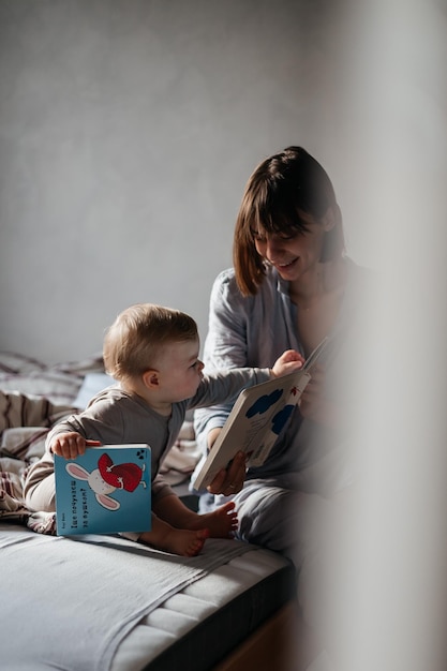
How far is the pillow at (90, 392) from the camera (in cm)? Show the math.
Edge pixels: (73, 405), (111, 377)
Physical span: about 12.7 cm
Span in the image = sqrt((111 - 73)^2 + (405 - 377)^2) = 47 px
Focal length: about 740 px
Distance from the camera = focal length * physical span / span in the image = 740 * 12.7 / 47 = 200.0 cm
